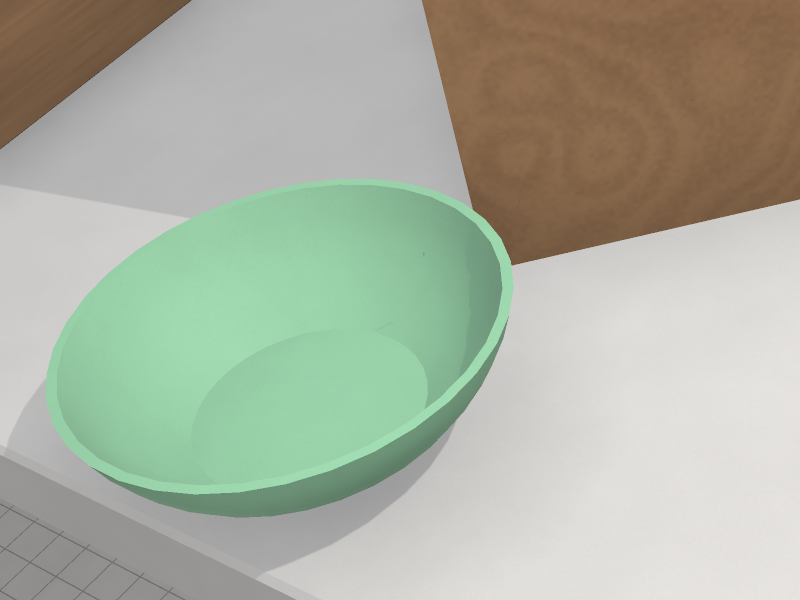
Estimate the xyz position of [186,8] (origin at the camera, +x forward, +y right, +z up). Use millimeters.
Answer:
(670, -93, 126)

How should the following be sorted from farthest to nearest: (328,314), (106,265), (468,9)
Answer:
(106,265)
(328,314)
(468,9)

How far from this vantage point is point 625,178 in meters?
0.457

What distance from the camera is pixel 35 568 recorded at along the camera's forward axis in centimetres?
177.5

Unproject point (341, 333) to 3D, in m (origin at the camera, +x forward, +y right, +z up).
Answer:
(0.459, -0.017, -0.010)

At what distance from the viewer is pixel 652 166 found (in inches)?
17.93

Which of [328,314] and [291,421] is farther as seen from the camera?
[328,314]

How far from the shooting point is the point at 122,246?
532mm

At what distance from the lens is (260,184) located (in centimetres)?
54.3

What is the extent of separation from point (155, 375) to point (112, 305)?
0.024 meters

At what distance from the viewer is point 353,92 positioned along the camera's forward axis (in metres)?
0.579

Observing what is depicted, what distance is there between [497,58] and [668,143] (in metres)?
0.059

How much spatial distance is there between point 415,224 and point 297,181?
0.323 ft

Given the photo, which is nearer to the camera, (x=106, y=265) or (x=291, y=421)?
(x=291, y=421)

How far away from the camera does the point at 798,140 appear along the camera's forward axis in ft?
1.489

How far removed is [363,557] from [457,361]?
6.4cm

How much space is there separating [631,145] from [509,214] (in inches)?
1.63

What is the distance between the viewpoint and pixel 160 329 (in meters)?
0.456

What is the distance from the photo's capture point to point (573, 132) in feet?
1.465

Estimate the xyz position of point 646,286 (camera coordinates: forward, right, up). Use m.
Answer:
(0.451, 0.072, 0.004)

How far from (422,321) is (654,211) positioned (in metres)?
0.079

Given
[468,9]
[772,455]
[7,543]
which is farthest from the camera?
[7,543]

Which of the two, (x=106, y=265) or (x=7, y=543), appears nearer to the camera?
(x=106, y=265)
